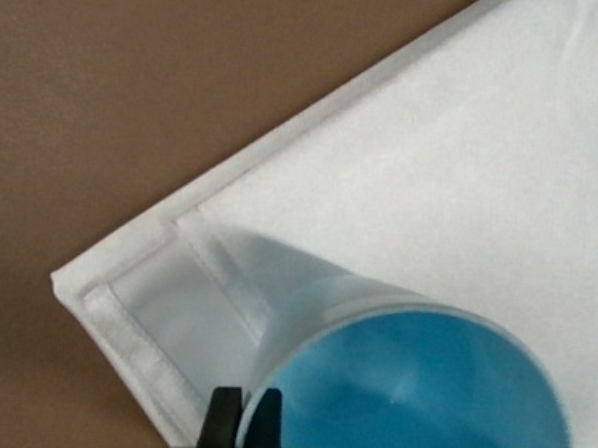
Which is closer: the blue cup at (x=434, y=434), pixel (x=553, y=443)?
A) pixel (x=553, y=443)
B) the blue cup at (x=434, y=434)
A
Where along the depth axis is pixel (x=198, y=272), counting from the camera?
A) 21.6 cm
B) 12.0 cm
A
Estimate how far from the lens pixel (x=4, y=259) is.
A) 10.4 cm
B) 5.2 cm
C) 20.5 cm
C
